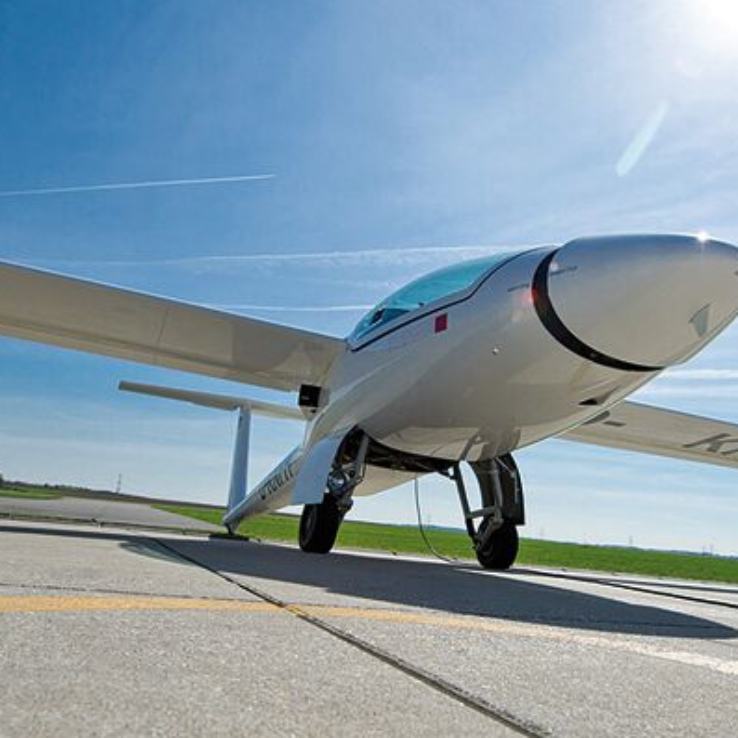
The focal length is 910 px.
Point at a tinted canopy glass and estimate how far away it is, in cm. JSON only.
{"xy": [430, 290], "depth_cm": 440.1}
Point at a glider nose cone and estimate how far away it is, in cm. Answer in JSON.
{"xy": [642, 296], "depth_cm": 341.0}
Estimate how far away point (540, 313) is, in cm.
364.7
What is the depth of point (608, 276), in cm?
343.1
